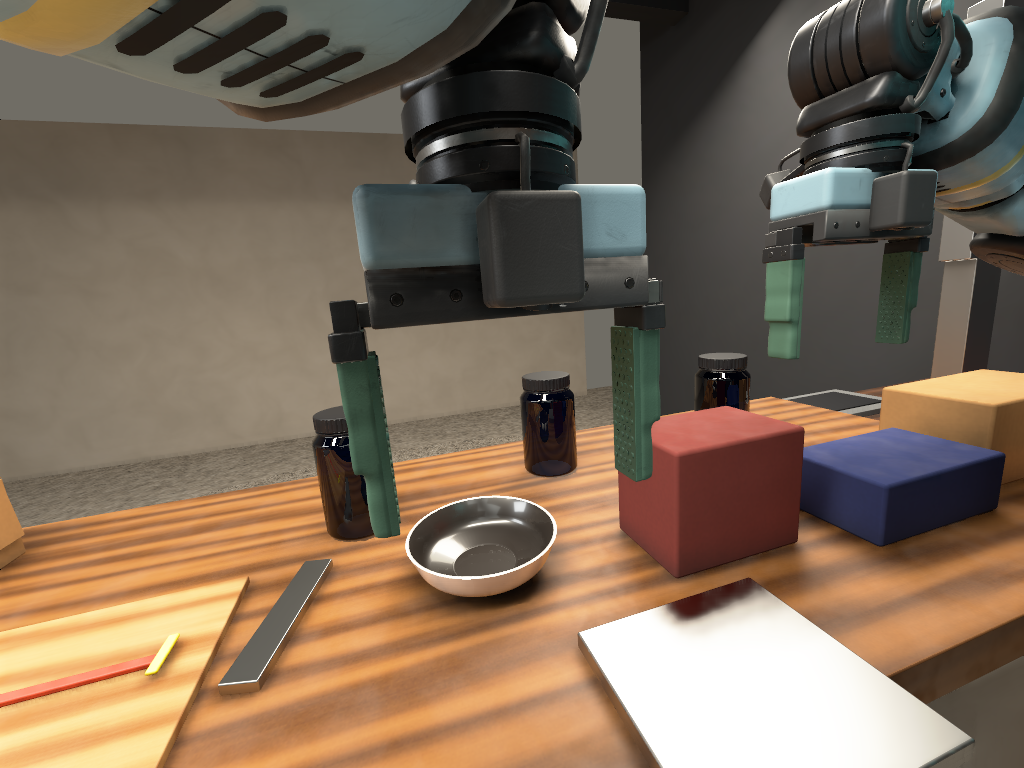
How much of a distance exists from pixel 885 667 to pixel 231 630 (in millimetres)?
612

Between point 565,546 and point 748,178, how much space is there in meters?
2.268

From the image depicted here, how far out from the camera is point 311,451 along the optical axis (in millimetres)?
4019

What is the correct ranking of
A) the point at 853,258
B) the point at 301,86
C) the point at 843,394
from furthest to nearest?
the point at 853,258 → the point at 843,394 → the point at 301,86

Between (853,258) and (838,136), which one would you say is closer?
(838,136)

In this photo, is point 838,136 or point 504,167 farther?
point 838,136

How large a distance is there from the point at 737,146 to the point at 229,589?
2634 millimetres

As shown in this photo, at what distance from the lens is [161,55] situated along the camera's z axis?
81 millimetres

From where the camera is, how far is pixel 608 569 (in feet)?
1.634

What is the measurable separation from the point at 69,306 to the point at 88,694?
4.978m

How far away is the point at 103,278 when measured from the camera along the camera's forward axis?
3774 mm

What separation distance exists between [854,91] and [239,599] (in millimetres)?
736

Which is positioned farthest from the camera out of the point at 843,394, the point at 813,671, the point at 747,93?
the point at 747,93

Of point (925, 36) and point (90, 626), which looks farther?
point (90, 626)

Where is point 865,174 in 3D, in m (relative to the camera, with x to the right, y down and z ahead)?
(0.245, -0.145, 0.294)

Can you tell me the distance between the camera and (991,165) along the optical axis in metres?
0.319

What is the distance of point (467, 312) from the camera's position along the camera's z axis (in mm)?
154

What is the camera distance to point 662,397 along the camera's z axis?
9.811 ft

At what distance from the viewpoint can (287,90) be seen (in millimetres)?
99

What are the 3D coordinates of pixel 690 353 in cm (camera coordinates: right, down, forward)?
(112.3, -19.2, 266.0)

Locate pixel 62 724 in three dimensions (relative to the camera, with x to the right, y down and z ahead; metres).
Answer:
(-0.364, 0.276, 0.342)

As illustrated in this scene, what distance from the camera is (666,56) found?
252.7 cm

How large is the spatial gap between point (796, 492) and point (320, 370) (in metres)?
4.586
